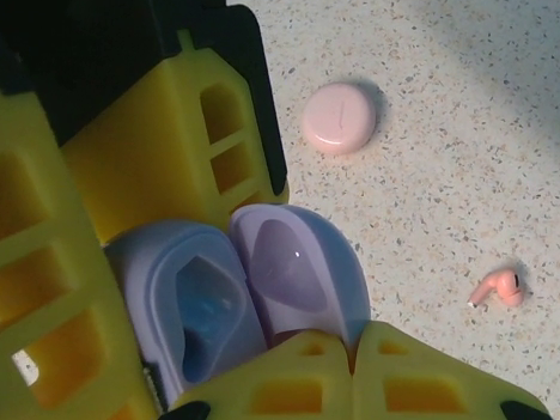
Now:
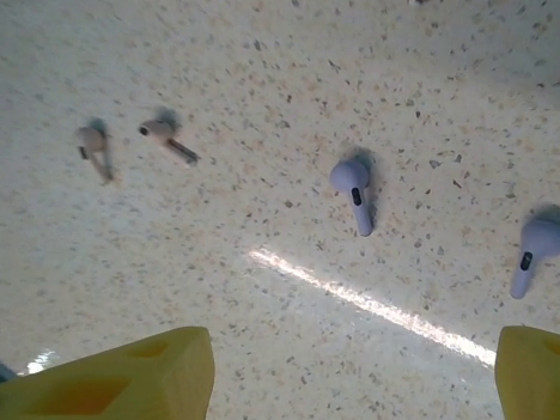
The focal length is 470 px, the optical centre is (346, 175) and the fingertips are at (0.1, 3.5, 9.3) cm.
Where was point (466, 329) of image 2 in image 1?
out of view
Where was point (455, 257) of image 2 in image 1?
out of view
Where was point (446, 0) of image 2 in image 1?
[488, 313]
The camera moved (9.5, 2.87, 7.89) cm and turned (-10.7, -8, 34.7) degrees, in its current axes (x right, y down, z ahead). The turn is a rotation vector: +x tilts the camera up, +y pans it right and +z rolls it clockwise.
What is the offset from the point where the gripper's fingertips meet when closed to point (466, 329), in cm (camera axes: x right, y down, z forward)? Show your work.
In image 1: out of view, so can't triangulate
Depth by eye ≈ 19.3 cm
Right of the camera = (x - centre x) · depth / focal length = (466 - 346) · 19.3 / 470 = 4.9 cm
Down from the camera = (y - centre y) · depth / focal length = (329 - 175) · 19.3 / 470 = 6.3 cm
From the fingertips = (right, down, depth) - fingertips = (4.9, 6.3, 19.3) - (0.1, 3.5, 9.3) = (4.8, 2.8, 10.0) cm
Would closing now pinch that exact spot? no
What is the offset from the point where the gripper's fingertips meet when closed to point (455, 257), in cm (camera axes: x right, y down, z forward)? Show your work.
In image 1: out of view, so can't triangulate
Depth by eye ≈ 19.1 cm
Right of the camera = (x - centre x) · depth / focal length = (455 - 346) · 19.1 / 470 = 4.4 cm
Down from the camera = (y - centre y) · depth / focal length = (257 - 175) · 19.1 / 470 = 3.3 cm
From the fingertips = (right, down, depth) - fingertips = (4.4, 3.3, 19.1) - (0.1, 3.5, 9.3) = (4.3, -0.2, 9.8) cm
Would closing now pinch that exact spot? no
